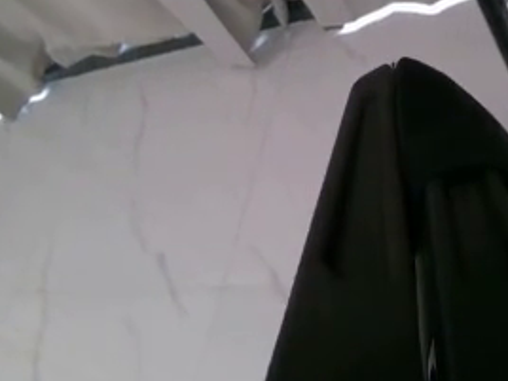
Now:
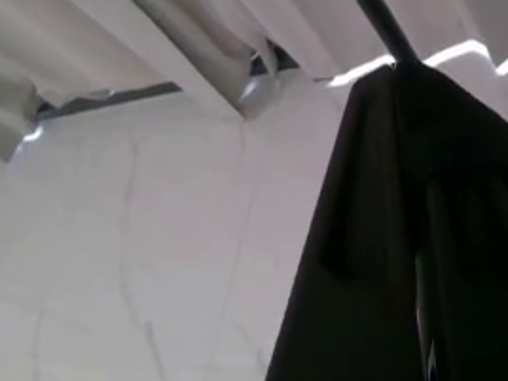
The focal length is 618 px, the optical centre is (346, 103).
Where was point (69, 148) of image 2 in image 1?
[76, 108]
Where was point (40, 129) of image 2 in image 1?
[47, 90]
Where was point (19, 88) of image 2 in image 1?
[30, 46]
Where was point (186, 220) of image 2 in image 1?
[199, 160]
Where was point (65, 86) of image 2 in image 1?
[78, 40]
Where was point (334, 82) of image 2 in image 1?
[344, 30]
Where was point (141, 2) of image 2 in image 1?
out of view
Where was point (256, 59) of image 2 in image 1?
[268, 12]
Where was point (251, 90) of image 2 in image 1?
[261, 42]
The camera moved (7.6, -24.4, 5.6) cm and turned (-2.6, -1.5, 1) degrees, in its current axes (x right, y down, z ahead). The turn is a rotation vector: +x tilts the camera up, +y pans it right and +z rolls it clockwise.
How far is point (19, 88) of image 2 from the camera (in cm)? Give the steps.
In image 1: (30, 46)
Lens distortion: small
With the camera's turn undone = (30, 46) rotated by (2.6, 1.5, -1) degrees = (47, 24)
Parallax in y = 24 - 88 = -64 px
Pixels from centre = 24 - 103 = -79 px
Depth = (focal length · move down - pixels from centre · move ahead) / parallax = (618 · (-24.4) - (-79) · 5.6) / (-64) = (-15079.2 - (-442.4)) / (-64) = -14636.8 / (-64) = 228.7 cm
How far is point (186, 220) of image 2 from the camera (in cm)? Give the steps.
In image 1: (199, 160)
Lens distortion: small
With the camera's turn undone = (199, 160) rotated by (2.6, 1.5, -1) degrees = (217, 134)
Parallax in y = 134 - 220 = -86 px
Pixels from centre = 134 - 103 = 31 px
Depth = (focal length · move down - pixels from centre · move ahead) / parallax = (618 · (-24.4) - 31 · 5.6) / (-86) = (-15079.2 - 173.6) / (-86) = -15252.8 / (-86) = 177.4 cm
